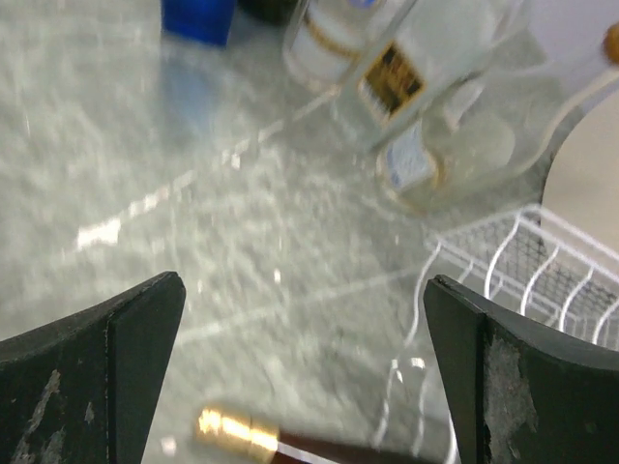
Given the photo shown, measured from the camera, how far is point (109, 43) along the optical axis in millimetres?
376

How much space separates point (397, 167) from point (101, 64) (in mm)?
279

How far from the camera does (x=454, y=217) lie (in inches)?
17.99

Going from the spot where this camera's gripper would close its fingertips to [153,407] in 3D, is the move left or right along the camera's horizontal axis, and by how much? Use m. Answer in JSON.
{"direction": "left", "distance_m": 0.045}

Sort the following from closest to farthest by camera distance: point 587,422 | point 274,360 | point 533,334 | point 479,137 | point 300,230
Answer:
point 587,422 → point 533,334 → point 479,137 → point 274,360 → point 300,230

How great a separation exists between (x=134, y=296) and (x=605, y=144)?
0.484 metres

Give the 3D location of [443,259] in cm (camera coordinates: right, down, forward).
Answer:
(14.2, 2.9, 44.0)

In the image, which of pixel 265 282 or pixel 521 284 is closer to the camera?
pixel 265 282

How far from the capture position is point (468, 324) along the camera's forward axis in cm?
10.7

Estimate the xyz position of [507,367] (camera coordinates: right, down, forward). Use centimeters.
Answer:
(4.1, 2.8, 8.5)

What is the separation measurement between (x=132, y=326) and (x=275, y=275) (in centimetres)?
27.2

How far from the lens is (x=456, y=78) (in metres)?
0.296

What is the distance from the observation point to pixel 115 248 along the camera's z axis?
345 millimetres

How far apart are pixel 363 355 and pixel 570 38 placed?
0.480m

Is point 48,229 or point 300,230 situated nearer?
point 48,229

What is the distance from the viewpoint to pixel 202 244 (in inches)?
14.47

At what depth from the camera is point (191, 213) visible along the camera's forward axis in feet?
1.213

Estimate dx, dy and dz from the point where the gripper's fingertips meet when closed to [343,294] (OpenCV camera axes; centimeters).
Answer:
(3.5, 4.1, 25.0)

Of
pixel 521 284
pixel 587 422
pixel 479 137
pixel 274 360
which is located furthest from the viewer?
pixel 521 284

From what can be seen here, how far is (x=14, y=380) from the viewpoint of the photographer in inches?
2.73

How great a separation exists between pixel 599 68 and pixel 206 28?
309 mm

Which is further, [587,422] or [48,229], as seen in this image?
[48,229]

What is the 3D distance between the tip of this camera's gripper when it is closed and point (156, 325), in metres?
0.051

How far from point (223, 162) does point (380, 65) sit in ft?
0.531

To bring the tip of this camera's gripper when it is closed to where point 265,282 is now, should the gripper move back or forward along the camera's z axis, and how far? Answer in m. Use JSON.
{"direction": "forward", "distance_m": 0.229}

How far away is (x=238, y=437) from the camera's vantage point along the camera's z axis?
1.029 ft

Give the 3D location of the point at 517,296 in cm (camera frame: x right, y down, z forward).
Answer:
(22.8, 7.0, 45.2)
